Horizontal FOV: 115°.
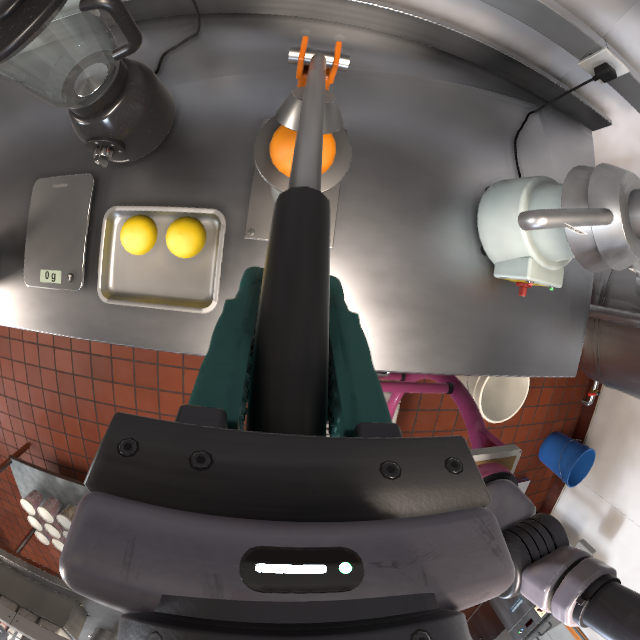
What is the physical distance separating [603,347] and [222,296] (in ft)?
4.592

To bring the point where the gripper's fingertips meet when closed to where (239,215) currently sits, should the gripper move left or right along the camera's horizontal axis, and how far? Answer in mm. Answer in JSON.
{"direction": "left", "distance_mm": 119}

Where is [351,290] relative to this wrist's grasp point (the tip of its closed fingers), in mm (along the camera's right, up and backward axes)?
(69, 32, -378)

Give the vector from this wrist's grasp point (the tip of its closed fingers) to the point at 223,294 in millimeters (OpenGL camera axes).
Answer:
(-148, 25, -353)

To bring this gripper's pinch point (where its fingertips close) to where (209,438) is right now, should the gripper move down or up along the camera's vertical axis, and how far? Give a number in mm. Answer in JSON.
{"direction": "down", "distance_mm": 42}

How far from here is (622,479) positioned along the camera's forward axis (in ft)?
4.198

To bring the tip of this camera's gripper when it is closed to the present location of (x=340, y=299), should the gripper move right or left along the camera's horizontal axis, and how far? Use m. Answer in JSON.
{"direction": "right", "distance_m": 0.024}

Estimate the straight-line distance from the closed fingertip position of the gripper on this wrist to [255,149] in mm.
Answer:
221

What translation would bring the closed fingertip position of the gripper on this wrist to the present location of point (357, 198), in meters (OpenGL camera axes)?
(0.080, 0.191, -0.354)

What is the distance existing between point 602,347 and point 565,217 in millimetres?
1144

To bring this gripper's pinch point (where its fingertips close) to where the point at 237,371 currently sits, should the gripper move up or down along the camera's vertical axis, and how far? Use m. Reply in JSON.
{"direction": "down", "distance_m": 0.034}

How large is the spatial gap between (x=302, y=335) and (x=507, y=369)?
0.673 meters

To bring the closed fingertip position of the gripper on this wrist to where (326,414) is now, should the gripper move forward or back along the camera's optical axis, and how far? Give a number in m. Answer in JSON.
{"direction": "back", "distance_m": 0.068}

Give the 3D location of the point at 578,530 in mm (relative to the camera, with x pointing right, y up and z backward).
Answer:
(2000, -1628, -1493)

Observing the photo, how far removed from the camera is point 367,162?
1.677 feet

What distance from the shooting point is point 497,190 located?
1.611 ft

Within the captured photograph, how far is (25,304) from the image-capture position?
0.466 meters

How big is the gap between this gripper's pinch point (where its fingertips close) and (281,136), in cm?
20.1

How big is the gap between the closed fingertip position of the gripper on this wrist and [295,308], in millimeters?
67

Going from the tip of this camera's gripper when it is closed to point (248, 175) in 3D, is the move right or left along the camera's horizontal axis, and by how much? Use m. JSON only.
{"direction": "left", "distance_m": 0.106}
